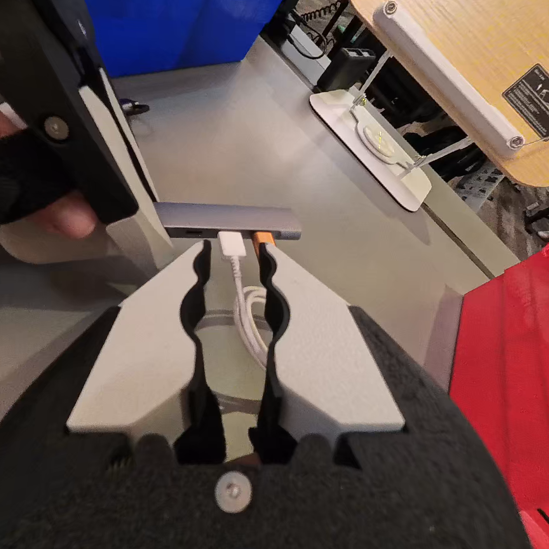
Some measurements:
1. From where the camera stands, is the surface at (201, 146) or the surface at (479, 176) closer?
the surface at (201, 146)
2. What is the Euclidean distance between the surface at (479, 176) and the surface at (201, 146)? In centimetres, please.
237.9cm
3. What's the depth to the surface at (325, 337)? In centimetres, please.
8.5cm
4. Estimate how far the surface at (325, 337) lies from the surface at (207, 534) in the physical scene. In centimetres, please.
5.1cm
5. Farther one, the surface at (173, 360) or the surface at (207, 534)?
the surface at (173, 360)
6. Between the surface at (140, 469) and the surface at (242, 33), how far is it? In centimetres, please.
42.6cm
7. Say whether the surface at (140, 469) is located less than 3cm from the camera that shot this.
no
8. Say the depth of the surface at (242, 33). In centimetres, please.
34.9cm
